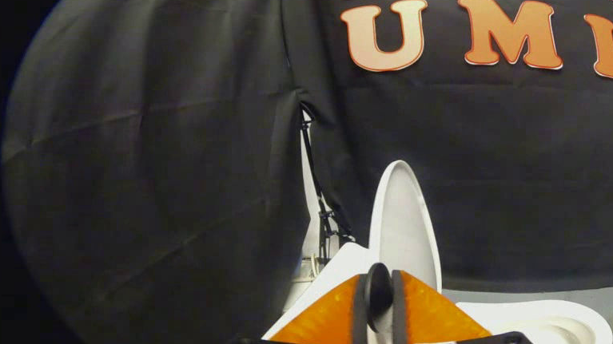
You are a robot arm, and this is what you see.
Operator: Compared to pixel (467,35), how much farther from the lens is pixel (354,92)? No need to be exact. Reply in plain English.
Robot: By about 41cm.
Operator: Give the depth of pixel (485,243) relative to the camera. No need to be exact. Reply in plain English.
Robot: That's 108cm.
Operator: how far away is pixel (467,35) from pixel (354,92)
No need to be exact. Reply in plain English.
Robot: Somewhere around 59cm.
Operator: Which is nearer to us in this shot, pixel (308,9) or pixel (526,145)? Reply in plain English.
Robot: Pixel (526,145).
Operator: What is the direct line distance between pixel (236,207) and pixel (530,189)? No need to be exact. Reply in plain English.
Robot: Somewhere around 129cm.
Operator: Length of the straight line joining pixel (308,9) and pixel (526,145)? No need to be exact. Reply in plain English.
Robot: Roughly 119cm.
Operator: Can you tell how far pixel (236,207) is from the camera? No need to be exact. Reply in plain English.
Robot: 102cm, roughly.
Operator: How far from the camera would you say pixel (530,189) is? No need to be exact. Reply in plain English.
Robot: Close to 83cm.
